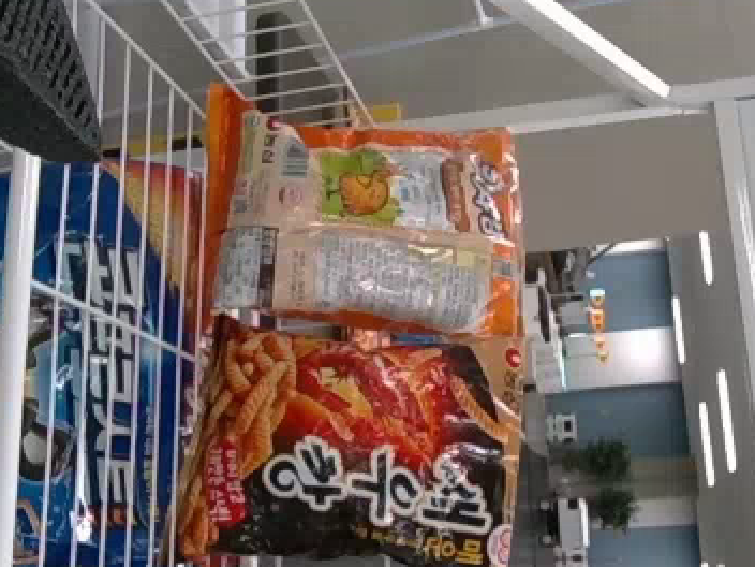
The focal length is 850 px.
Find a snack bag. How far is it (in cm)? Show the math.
Pixel: (361, 228)
Endpoints: (213, 196), (520, 236)
Span in pixels = sqrt((520 - 213)**2 + (236 - 196)**2) = 310 px
True span ~ 20.5 cm
Depth = focal length * true span / span in pixels = 850 * 20.5 / 310 = 56.2 cm
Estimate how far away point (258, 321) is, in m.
0.55
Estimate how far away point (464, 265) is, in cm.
55.0
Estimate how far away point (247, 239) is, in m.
0.53
